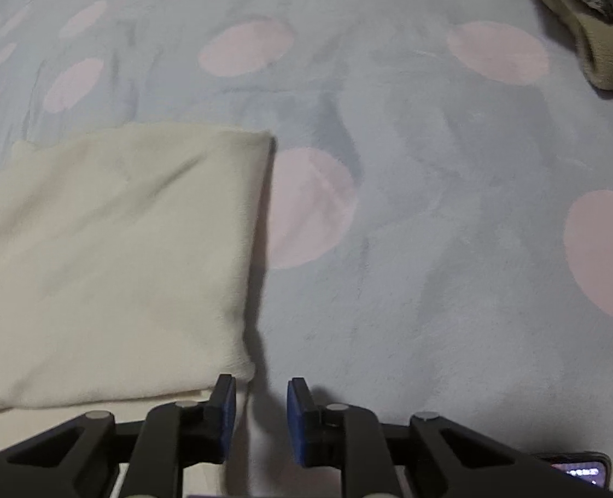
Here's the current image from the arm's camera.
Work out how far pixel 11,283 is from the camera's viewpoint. Around 22.0 cm.
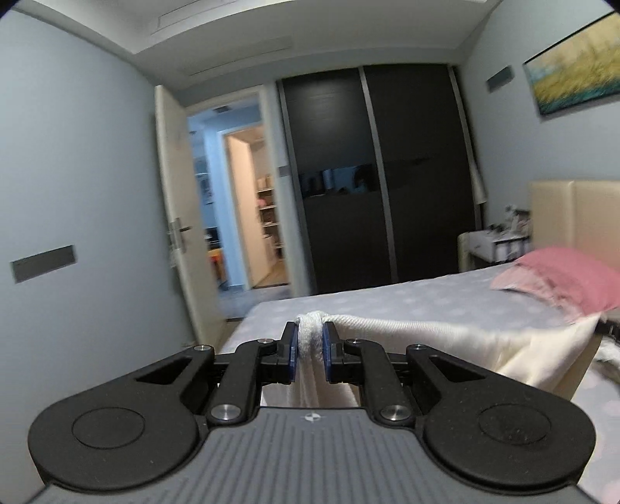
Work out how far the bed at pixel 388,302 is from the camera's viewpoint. Around 141.0 cm.
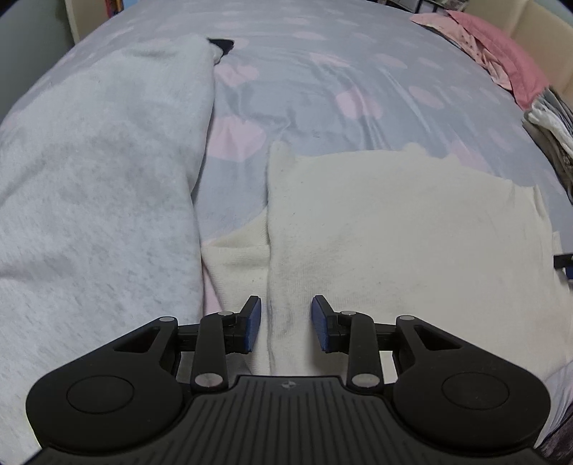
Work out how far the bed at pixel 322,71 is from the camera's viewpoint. Around 34.6 cm.
